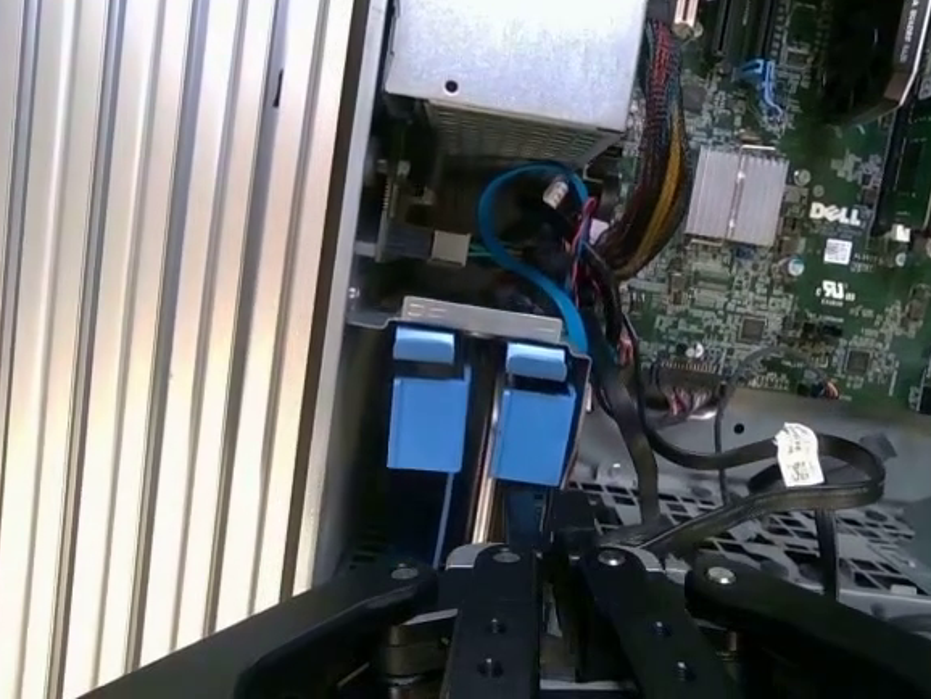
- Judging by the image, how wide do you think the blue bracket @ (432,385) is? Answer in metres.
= 0.021
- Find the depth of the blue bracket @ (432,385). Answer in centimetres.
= 17.6
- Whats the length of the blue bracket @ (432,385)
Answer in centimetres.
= 4.0
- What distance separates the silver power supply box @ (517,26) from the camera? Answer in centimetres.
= 15.8
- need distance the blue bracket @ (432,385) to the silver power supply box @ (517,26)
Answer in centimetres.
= 9.6
